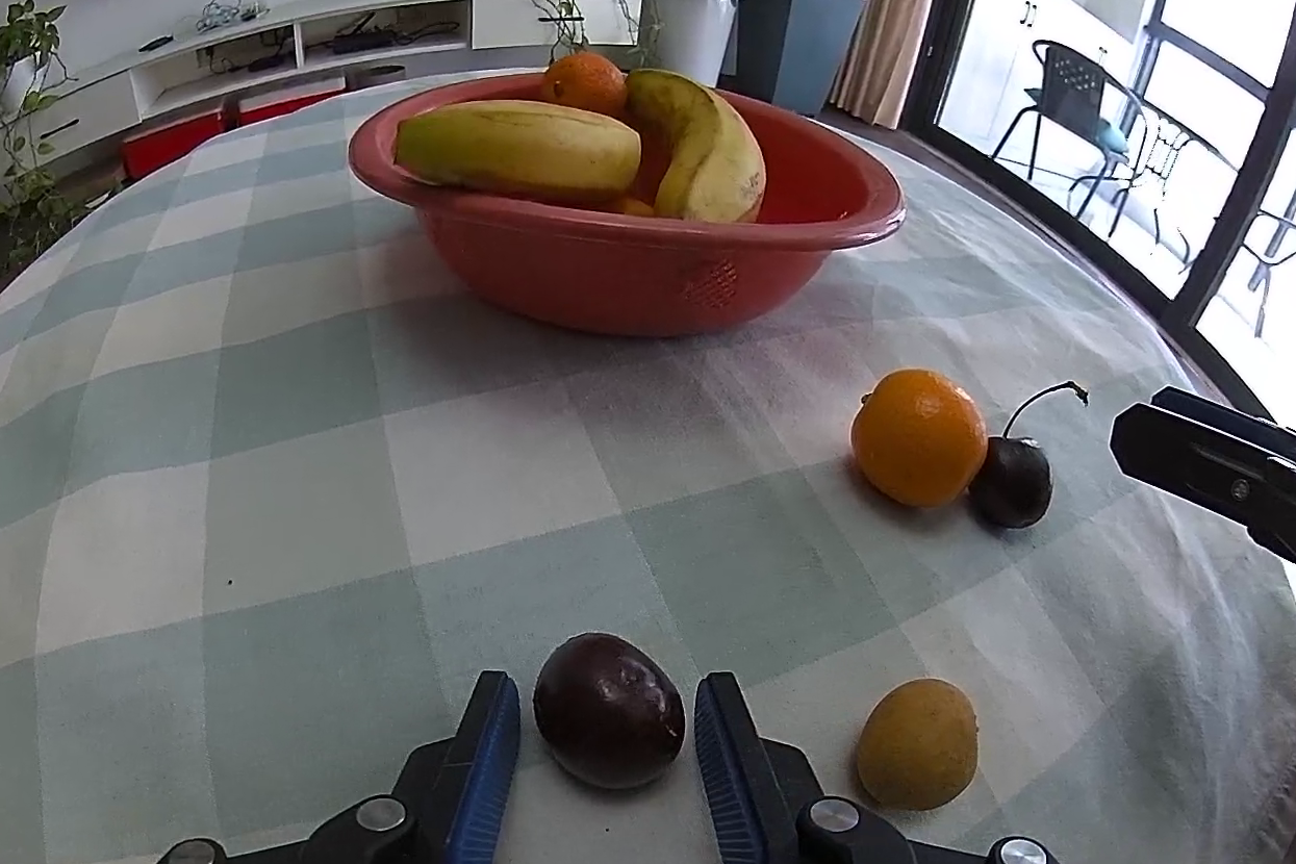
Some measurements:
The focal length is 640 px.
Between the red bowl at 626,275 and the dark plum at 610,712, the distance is 4.5 in.
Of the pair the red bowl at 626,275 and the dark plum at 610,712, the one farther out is the red bowl.
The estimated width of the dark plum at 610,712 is 1.2 in.
